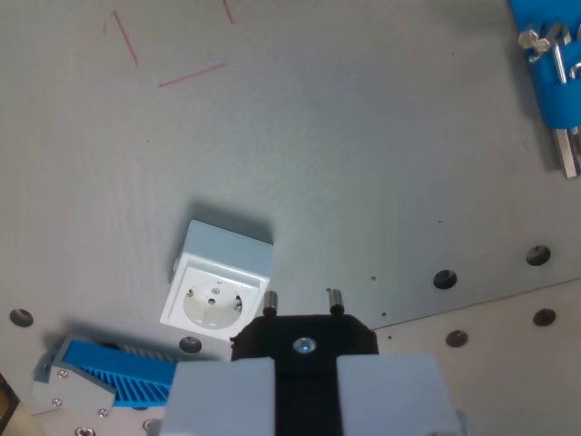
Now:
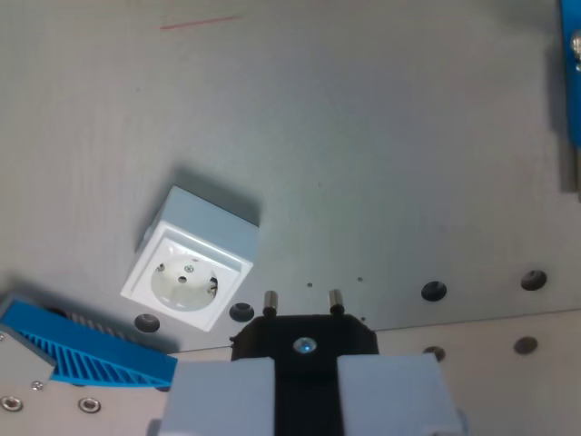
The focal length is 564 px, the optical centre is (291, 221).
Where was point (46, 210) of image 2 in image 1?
[87, 257]
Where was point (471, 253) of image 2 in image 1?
[473, 240]
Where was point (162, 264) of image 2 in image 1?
[190, 290]
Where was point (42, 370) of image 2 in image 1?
[105, 398]
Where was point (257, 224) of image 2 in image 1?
[271, 243]
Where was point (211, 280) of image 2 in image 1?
[236, 298]
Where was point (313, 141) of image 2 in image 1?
[308, 161]
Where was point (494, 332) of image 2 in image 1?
[510, 310]
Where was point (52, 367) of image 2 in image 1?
[113, 394]
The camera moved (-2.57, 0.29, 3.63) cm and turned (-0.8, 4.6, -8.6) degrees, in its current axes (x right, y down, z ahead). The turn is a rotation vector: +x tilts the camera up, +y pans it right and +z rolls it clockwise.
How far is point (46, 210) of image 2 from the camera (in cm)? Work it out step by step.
Same point in image 1: (87, 257)
Lens distortion: small
Without the rotation = (87, 257) rotated by (0.8, -4.6, 8.6) degrees = (32, 215)
Parallax in x = 32 - 46 = -14 px
Pixels from centre = 32 - 291 = -259 px
Depth = (focal length * move right - pixels from centre * move ahead) / parallax = (564 * (-2.57) - (-259) * 3.63) / (-14) = (-1449.48 - (-940.17)) / (-14) = -509.31 / (-14) = 36.4 cm
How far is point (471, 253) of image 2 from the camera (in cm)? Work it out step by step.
Same point in image 1: (473, 240)
Lens distortion: small
Without the rotation = (473, 240) rotated by (0.8, -4.6, 8.6) degrees = (420, 255)
Parallax in x = 420 - 471 = -51 px
Pixels from centre = 420 - 291 = 129 px
Depth = (focal length * move right - pixels from centre * move ahead) / parallax = (564 * (-2.57) - 129 * 3.63) / (-51) = (-1449.48 - 468.27) / (-51) = -1917.75 / (-51) = 37.6 cm
